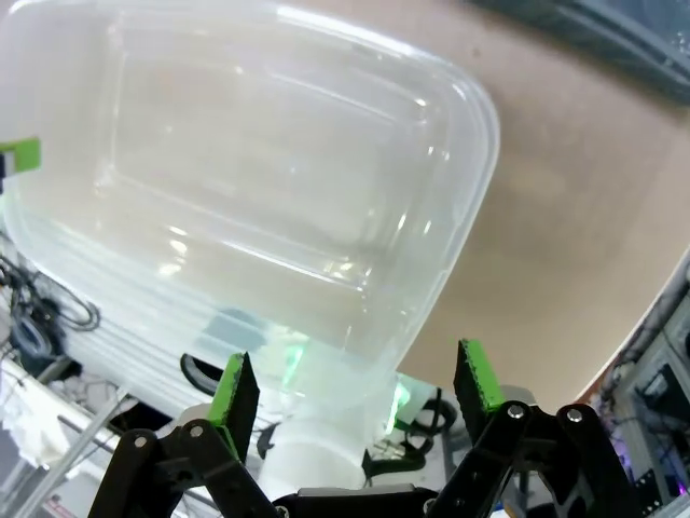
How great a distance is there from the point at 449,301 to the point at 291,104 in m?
0.186

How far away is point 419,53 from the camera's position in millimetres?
216

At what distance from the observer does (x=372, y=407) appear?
44.2 centimetres

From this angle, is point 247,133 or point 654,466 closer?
point 247,133

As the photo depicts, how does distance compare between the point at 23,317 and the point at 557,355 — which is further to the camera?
the point at 23,317

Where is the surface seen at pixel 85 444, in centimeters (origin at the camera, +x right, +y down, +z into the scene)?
(-56.5, 38.5, 65.5)

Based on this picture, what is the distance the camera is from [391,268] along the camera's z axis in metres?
0.291

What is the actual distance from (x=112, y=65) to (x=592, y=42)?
36.0 centimetres

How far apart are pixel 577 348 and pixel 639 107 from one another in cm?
20.1

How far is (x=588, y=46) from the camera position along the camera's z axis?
187 mm

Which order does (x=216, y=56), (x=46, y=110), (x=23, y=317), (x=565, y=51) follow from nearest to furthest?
(x=565, y=51) < (x=216, y=56) < (x=46, y=110) < (x=23, y=317)

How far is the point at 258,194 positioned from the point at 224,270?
0.080m

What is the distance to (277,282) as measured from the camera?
320mm

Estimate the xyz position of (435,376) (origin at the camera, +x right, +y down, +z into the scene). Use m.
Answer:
(0.079, 0.097, 0.333)

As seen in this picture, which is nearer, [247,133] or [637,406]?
[247,133]

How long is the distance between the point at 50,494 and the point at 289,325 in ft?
3.160

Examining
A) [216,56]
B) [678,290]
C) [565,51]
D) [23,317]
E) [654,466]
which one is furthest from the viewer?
[678,290]

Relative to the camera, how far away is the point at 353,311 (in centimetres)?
31.7

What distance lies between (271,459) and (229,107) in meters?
0.330

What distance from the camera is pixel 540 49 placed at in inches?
7.73

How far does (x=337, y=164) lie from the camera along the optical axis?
26.3 centimetres

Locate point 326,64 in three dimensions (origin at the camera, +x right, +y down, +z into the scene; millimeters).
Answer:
(-13, -131, 231)

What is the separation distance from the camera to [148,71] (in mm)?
254
